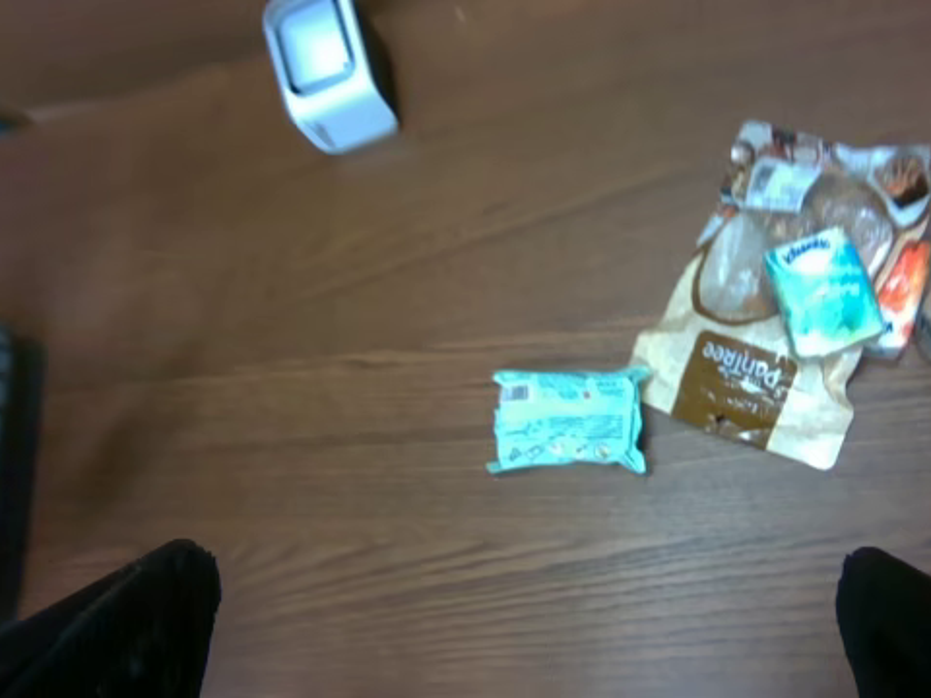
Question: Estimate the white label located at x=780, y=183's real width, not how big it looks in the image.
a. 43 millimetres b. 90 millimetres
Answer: a

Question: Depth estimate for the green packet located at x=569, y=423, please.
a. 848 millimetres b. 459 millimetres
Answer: b

